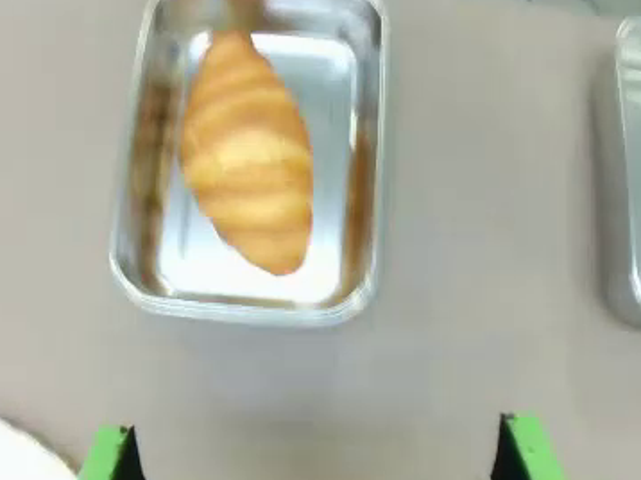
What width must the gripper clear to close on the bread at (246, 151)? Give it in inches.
2.6 inches
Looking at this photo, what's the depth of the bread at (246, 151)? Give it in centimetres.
31.6 centimetres
